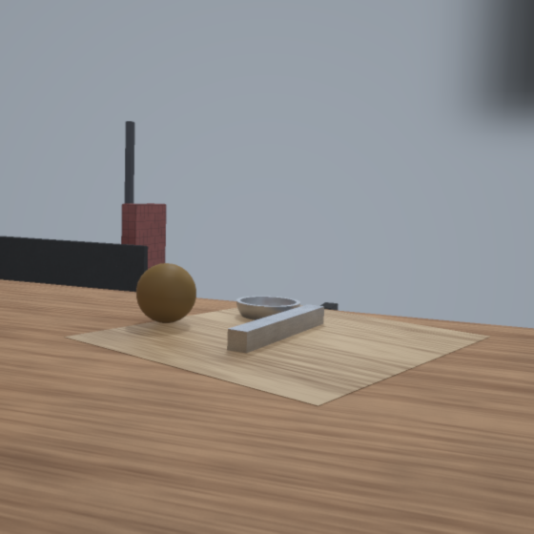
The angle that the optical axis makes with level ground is 6 deg.
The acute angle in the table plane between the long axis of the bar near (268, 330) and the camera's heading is 28 deg.
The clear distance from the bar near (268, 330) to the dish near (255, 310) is 1.1cm.
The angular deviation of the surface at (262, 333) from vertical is 1 deg.
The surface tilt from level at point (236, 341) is 90 deg.
